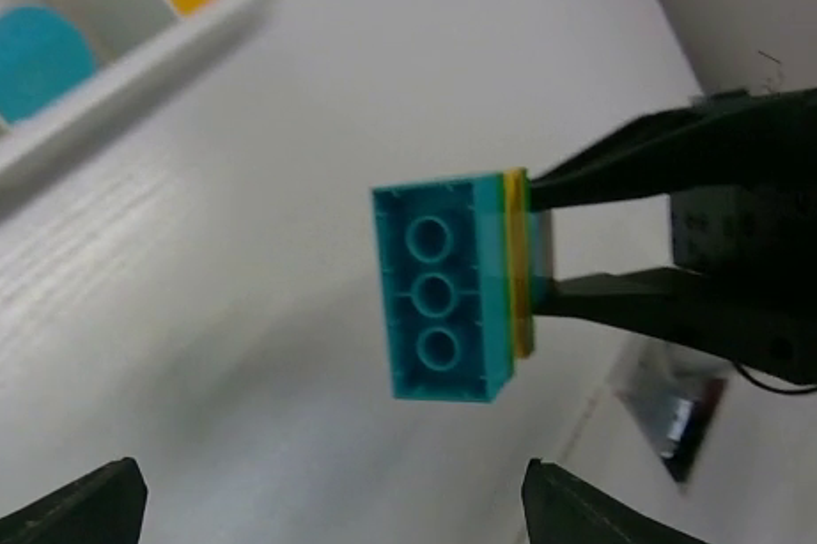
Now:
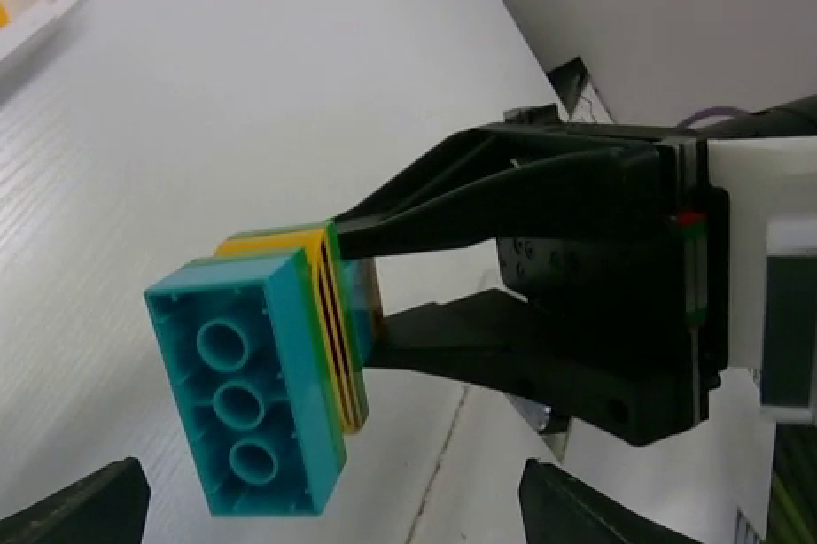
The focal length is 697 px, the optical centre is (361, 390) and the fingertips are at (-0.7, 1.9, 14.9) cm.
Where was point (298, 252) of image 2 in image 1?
[500, 173]
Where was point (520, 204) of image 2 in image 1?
[702, 152]
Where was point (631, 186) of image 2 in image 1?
[814, 126]
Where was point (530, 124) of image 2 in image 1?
[717, 102]
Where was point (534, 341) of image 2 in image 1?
[702, 293]
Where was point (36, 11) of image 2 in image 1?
out of view
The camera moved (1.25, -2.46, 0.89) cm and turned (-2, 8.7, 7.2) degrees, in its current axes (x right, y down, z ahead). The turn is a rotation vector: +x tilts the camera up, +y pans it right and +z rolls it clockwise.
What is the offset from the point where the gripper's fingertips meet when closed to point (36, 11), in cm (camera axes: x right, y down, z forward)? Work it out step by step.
Same point in image 1: out of view, so can't triangulate
Estimated depth ~ 23.2 cm
Right of the camera ~ -11.0 cm
Down from the camera ~ -12.8 cm
From the fingertips = (right, down, depth) - fingertips = (-11.0, -12.8, 23.2) - (-0.7, 1.9, 14.9) = (-10.3, -14.7, 8.3) cm
Would closing now pinch that exact spot? no
